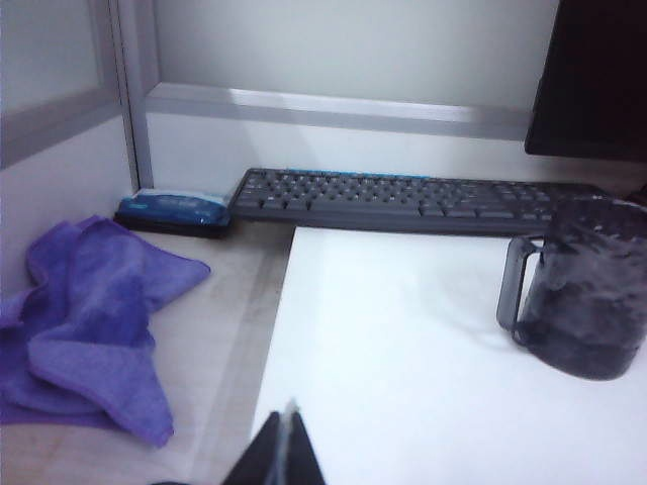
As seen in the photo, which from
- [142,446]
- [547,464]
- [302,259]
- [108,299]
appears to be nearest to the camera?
[547,464]

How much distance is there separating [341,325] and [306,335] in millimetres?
28

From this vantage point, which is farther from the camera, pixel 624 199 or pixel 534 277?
pixel 624 199

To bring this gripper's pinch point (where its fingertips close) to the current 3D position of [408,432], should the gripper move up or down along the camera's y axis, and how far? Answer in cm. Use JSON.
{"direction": "down", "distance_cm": 6.5}

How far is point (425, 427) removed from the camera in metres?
0.25

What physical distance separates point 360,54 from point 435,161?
16.0cm

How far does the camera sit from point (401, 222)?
464 mm

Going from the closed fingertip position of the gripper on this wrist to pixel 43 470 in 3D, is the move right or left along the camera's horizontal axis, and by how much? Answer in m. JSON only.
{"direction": "left", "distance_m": 0.161}

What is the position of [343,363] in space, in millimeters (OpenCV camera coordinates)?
(7, 77, 295)

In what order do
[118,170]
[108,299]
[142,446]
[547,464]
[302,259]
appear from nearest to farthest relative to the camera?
[547,464], [142,446], [108,299], [302,259], [118,170]

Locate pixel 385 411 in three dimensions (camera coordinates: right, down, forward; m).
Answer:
(0.030, 0.096, 0.261)

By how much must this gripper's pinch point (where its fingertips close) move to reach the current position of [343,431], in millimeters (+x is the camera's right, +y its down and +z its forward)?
(15, 63, 152)

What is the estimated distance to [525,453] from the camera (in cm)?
24.3

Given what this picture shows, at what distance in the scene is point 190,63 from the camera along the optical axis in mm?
563

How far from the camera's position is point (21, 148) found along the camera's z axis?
0.38 m

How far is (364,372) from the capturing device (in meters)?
0.29

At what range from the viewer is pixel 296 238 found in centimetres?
44.7

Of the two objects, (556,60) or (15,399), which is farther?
(556,60)

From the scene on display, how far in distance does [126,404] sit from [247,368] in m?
0.10

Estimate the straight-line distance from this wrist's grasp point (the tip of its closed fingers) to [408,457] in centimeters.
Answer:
16.5

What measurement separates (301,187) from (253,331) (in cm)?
18.4

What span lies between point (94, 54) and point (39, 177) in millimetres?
164

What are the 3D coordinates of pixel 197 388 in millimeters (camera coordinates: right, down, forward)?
(-100, 107, 341)

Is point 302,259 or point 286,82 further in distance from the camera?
point 286,82

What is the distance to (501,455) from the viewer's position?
24.0cm

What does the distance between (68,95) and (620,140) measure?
21.77 inches

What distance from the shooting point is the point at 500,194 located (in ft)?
1.74
